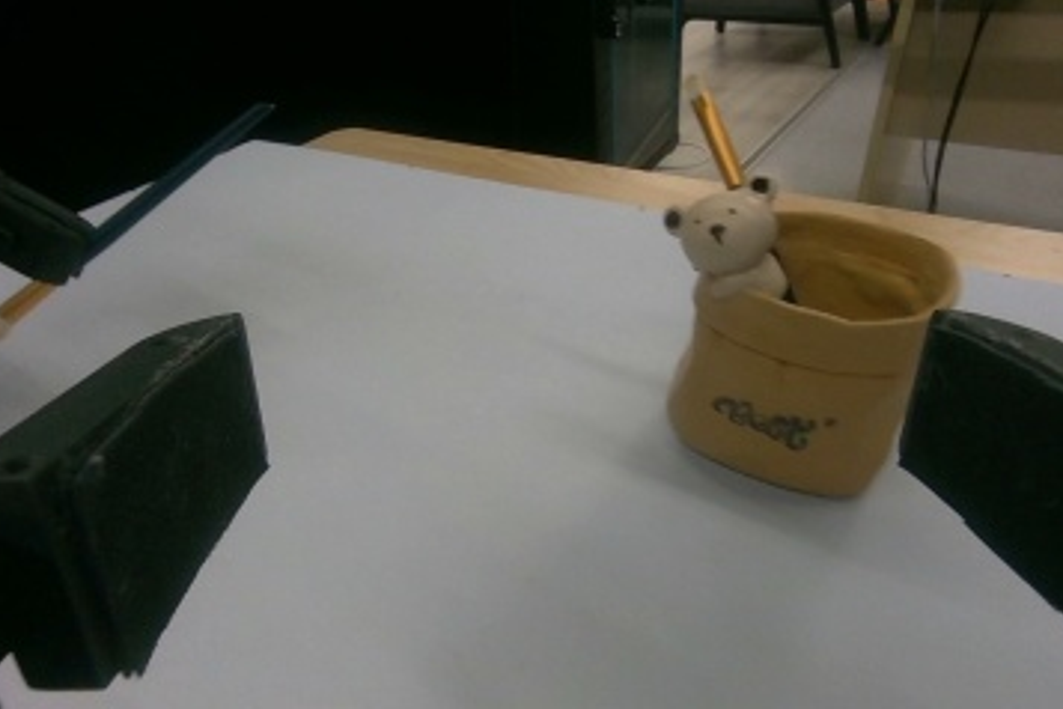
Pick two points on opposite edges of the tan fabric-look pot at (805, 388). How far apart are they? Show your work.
True size ~ 9.8 cm
Opposite edges: (748, 476), (856, 220)
Apparent size = sqrt((856 - 748)**2 + (476 - 220)**2) = 278 px
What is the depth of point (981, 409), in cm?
7.6
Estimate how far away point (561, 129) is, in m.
1.515
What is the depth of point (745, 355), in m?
0.206
